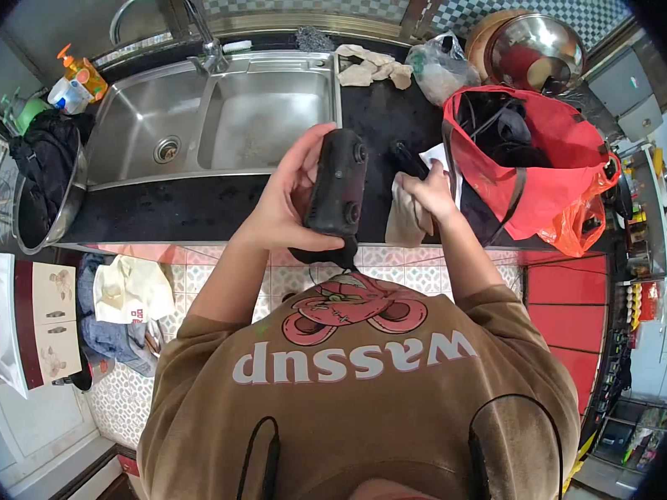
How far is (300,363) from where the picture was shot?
0.649ft

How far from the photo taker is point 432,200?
393 mm

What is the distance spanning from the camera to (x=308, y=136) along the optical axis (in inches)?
9.16

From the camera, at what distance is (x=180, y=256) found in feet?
4.14

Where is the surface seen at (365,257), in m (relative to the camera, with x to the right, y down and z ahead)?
(0.173, 0.040, 1.387)

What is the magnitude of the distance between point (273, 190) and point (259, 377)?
17.9 centimetres

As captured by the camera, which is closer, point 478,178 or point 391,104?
point 478,178

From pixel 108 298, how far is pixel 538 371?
4.383 ft

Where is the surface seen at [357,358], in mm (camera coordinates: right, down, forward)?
(21, 91, 200)

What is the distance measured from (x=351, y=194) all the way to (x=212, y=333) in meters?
0.23

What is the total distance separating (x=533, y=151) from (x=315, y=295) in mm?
598

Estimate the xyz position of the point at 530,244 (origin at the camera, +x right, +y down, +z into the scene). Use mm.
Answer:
(1513, -50, 1537)

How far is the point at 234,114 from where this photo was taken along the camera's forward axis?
24.47 inches

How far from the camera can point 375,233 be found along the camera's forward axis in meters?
0.53

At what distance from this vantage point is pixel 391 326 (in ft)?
0.71

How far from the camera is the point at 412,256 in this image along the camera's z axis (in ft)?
4.74

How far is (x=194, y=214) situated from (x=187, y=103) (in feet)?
1.72

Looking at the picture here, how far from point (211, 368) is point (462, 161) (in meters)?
0.60

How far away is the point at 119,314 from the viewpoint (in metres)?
0.84
